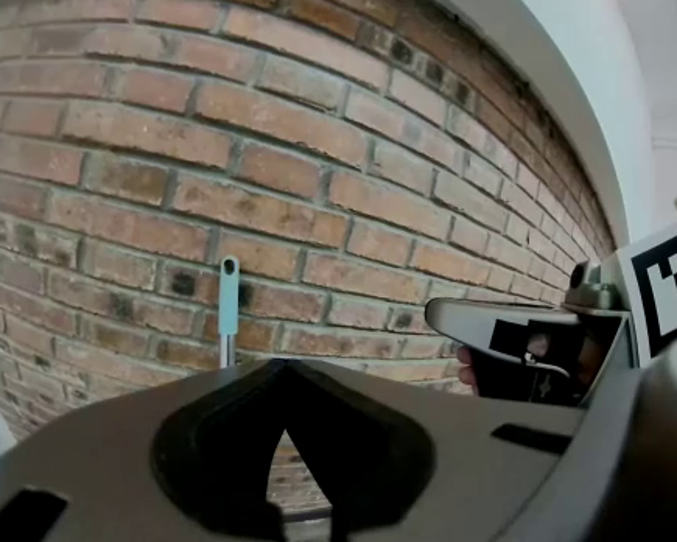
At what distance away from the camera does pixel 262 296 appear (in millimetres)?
309

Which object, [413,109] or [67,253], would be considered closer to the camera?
[67,253]

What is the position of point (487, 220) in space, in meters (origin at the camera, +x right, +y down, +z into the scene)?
(0.301, -0.093, 0.445)

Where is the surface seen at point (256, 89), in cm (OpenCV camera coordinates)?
(-8.9, -21.8, 22.1)

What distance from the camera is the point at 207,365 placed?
0.31m

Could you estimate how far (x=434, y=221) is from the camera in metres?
0.39

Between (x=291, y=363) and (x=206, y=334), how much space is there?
25.7 centimetres

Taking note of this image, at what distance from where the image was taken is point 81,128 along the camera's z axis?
14.3cm

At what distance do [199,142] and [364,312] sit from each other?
340mm

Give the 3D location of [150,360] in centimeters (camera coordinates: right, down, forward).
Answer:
(-27.3, 14.6, 27.4)

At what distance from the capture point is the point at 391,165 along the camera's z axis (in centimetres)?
32.4

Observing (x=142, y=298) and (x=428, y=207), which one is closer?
(x=142, y=298)

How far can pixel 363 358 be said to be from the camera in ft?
1.39

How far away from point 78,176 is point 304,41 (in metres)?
0.34

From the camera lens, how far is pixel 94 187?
6.90 inches

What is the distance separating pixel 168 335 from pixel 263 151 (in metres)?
0.29

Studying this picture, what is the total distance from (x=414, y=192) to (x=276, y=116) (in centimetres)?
23.1

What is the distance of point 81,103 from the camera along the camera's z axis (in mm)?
132

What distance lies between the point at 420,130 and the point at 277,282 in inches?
12.35

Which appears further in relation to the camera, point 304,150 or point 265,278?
point 265,278

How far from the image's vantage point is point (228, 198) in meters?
0.25
